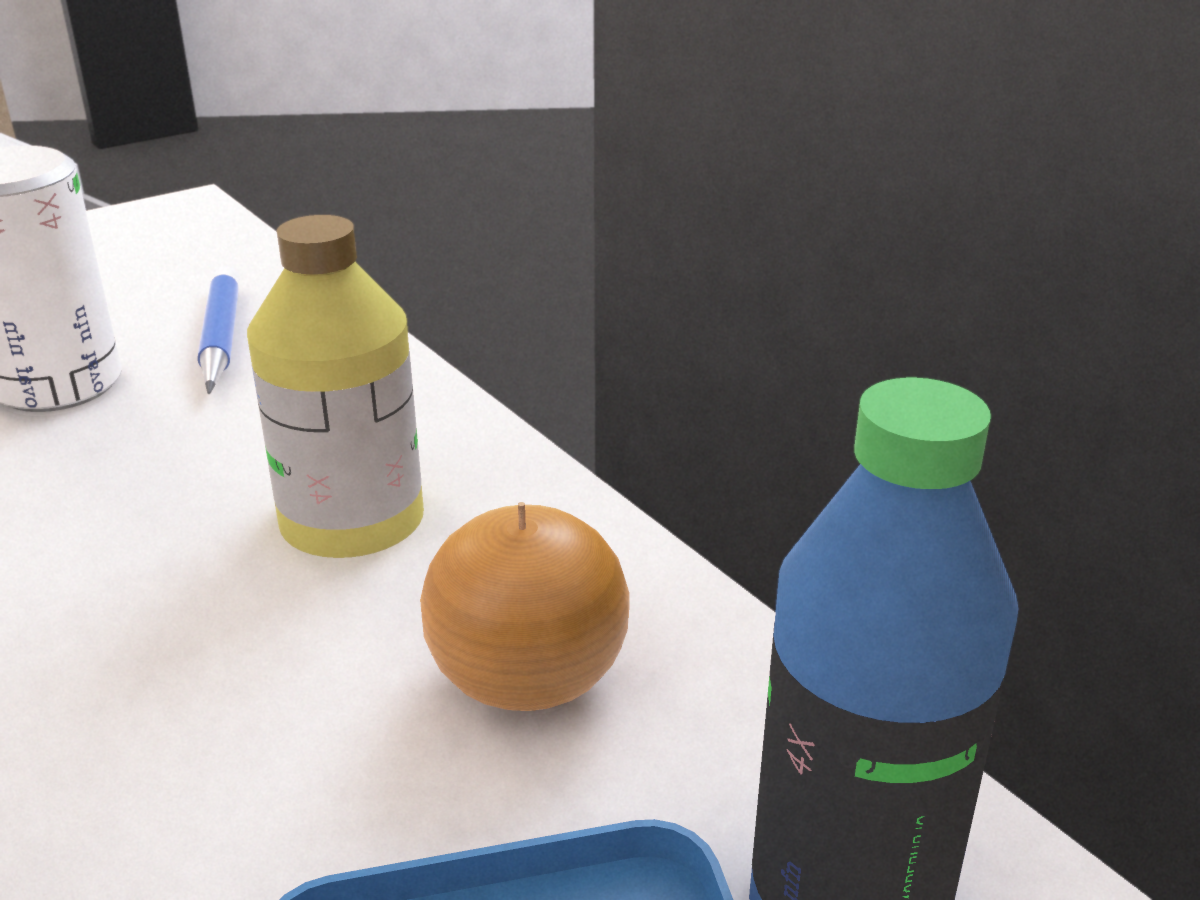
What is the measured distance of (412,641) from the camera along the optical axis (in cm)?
49.3

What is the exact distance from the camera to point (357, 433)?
510mm

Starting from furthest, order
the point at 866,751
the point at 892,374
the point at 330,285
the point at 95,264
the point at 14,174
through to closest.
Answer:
1. the point at 892,374
2. the point at 95,264
3. the point at 14,174
4. the point at 330,285
5. the point at 866,751

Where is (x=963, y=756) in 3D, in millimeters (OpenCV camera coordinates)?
(93, 78, 318)

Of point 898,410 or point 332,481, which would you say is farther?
point 332,481

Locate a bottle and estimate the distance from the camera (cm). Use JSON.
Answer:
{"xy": [335, 397], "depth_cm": 49.9}

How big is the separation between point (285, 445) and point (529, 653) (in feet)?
0.521

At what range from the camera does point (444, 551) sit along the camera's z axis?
1.454ft

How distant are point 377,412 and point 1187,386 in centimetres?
48.2

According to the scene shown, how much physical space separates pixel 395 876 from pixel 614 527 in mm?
215

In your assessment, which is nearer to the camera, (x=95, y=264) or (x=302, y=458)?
(x=302, y=458)

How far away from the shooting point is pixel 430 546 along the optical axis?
54.7 cm

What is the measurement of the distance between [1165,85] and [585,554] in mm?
461

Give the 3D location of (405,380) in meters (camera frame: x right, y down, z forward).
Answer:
(-0.081, -0.029, 0.522)

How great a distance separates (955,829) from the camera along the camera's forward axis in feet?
1.100

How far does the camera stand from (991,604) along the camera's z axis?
30.2 centimetres

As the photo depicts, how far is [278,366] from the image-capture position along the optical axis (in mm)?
495

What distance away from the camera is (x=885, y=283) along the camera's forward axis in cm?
89.7
